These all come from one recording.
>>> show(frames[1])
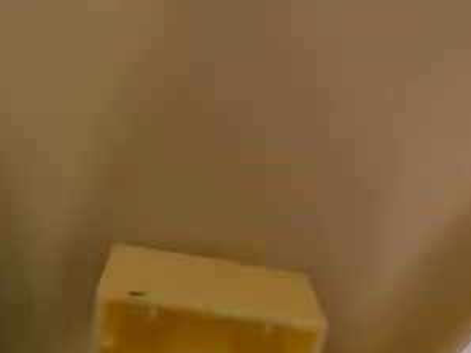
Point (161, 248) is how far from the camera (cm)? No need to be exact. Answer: 11 centimeters.
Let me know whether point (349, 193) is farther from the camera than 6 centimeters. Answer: Yes.
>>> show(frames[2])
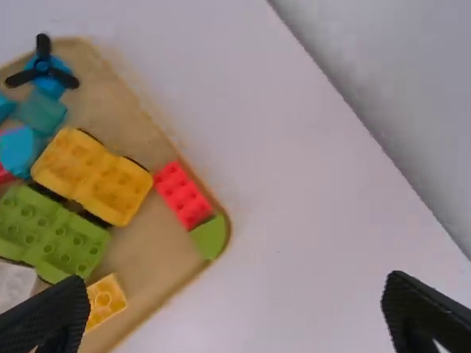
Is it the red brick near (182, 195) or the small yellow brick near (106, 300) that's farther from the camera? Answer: The red brick.
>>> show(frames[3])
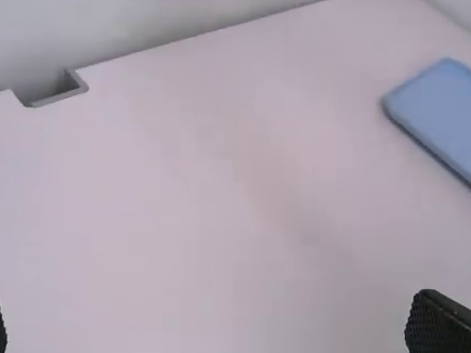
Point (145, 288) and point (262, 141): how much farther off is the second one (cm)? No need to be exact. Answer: 14 centimeters.
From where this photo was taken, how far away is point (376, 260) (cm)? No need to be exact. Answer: 41 centimeters.
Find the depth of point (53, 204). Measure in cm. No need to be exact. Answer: 32 centimeters.
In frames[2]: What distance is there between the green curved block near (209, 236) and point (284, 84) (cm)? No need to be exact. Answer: 20 centimeters.
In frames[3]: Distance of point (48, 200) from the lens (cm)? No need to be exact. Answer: 32 centimeters.
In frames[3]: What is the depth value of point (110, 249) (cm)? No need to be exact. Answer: 32 centimeters.
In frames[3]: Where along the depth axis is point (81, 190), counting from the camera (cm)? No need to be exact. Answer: 34 centimeters.
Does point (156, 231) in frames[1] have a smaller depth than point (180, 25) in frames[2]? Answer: Yes.
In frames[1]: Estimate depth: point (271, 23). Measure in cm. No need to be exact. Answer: 10 centimeters.
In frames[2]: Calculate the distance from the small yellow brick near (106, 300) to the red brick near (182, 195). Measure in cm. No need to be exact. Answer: 11 centimeters.
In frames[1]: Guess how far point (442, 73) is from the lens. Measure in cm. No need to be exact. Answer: 10 centimeters.
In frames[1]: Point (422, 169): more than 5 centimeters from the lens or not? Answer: Yes.
